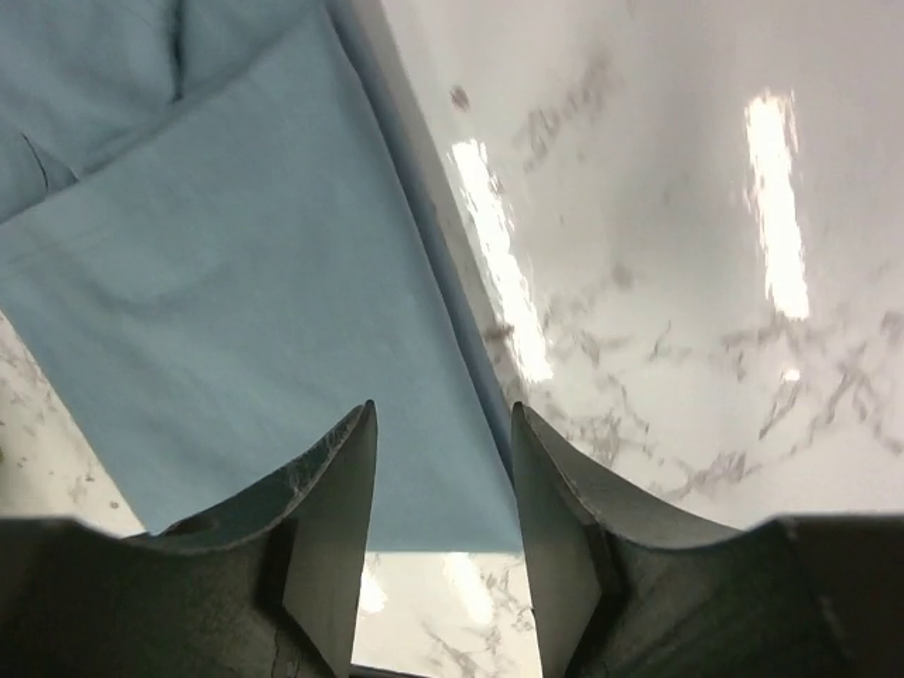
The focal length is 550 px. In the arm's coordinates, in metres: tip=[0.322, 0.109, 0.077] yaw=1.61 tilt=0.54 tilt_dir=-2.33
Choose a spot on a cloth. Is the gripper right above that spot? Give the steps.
Cloth: at (228, 286)
Where the gripper would land: (512, 317)
Gap right in the image ~ -0.116 m
Gap up in the image ~ 0.003 m
Image right, in the arm's axes = (cos(yaw), sin(yaw)) = (cos(1.61), sin(1.61)) = (-0.039, 0.999)
Image up, in the arm's axes = (-sin(yaw), cos(yaw)) = (-0.999, -0.039)
Move = gap right * image right + gap up * image up = -0.116 * (-0.039, 0.999) + 0.003 * (-0.999, -0.039) = (0.002, -0.116) m
Goal = tip + move = (0.322, 0.109) + (0.002, -0.116) = (0.324, -0.007) m
Distance to move = sqrt(0.002**2 + (-0.116)**2) = 0.116 m
Lined up (within 0.02 m)? 0.116 >= 0.02, so no
